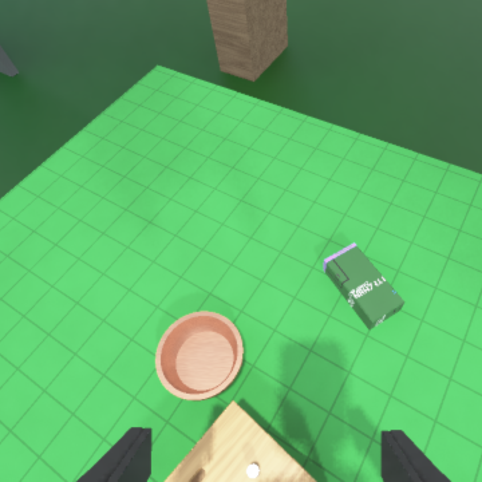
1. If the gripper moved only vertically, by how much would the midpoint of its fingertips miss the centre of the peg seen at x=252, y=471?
~1.3 cm
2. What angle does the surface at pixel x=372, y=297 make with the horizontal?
~0 degrees
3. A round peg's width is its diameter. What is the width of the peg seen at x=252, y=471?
~0.5 cm
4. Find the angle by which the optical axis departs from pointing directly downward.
~33 degrees
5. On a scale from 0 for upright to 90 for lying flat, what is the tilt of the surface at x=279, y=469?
~90 degrees
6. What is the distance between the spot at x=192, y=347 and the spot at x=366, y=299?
~12.2 cm
